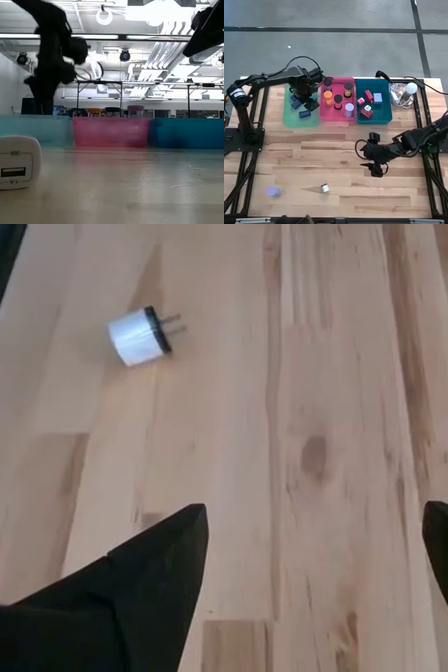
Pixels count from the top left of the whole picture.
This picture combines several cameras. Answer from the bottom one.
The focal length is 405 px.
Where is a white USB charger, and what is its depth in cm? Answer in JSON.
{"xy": [138, 337], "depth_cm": 27.6}
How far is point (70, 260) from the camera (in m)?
0.340
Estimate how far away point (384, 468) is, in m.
0.266
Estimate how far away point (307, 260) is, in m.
0.336
